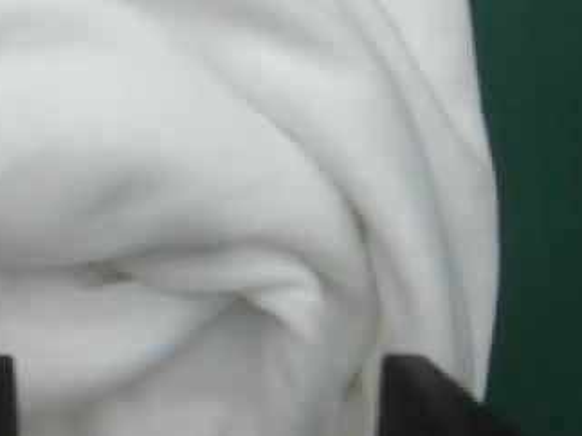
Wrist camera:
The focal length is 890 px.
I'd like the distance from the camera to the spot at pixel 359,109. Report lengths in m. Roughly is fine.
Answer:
0.18 m.
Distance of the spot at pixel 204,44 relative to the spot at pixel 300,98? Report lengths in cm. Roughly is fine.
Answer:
2 cm.
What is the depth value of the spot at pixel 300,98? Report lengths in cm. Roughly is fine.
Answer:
18 cm.
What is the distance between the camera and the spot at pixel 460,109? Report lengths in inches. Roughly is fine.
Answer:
8 in.
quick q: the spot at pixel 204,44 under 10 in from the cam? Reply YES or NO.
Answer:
YES.
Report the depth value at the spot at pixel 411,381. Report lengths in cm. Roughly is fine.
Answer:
11 cm.
